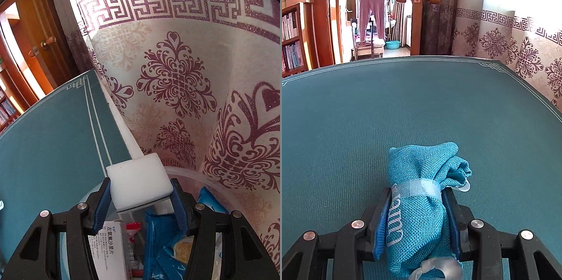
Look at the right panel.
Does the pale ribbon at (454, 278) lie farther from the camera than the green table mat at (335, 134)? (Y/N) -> N
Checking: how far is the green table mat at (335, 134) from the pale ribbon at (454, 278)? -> roughly 21 cm
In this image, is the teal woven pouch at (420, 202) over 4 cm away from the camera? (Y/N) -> Y
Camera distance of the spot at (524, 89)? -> Approximately 37 cm.
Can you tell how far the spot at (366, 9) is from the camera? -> Depth: 186 cm.
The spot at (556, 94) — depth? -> 41 cm.
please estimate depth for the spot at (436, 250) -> I'd estimate 8 cm.
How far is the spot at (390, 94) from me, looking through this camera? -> Roughly 28 cm from the viewpoint.
